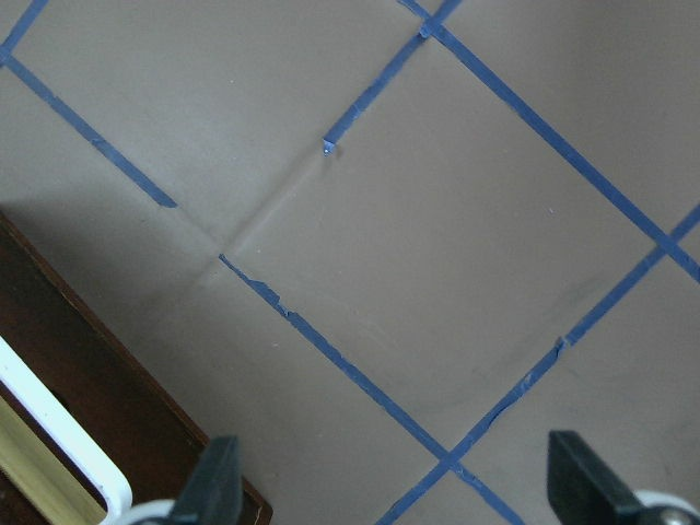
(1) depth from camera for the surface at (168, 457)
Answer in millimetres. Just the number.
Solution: 371
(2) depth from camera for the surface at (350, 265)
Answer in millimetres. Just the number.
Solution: 402
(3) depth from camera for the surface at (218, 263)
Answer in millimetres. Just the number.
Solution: 408
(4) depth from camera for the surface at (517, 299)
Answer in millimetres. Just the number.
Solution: 396
